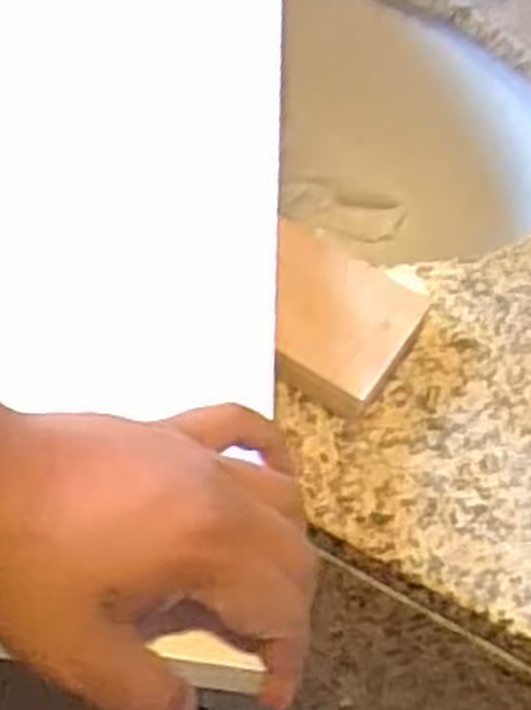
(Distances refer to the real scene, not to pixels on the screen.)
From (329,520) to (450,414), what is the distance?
3.41 inches

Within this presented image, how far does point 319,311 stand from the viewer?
1.685ft

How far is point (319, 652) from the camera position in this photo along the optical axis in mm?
537

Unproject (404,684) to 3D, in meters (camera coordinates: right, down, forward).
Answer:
(0.065, 0.155, 0.520)

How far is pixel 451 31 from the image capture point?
749 millimetres

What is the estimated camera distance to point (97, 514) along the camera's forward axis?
326 mm

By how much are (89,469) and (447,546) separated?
0.626ft

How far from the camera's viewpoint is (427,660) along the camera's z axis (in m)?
0.496

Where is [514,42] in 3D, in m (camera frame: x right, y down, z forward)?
(0.173, -0.218, 0.715)

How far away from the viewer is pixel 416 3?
766mm

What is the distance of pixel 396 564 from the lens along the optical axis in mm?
458

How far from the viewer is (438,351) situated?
1.747 feet

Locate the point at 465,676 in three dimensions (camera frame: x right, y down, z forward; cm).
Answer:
(8.8, 14.2, 49.0)

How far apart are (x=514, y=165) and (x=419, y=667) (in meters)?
0.420

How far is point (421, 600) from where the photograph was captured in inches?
18.16
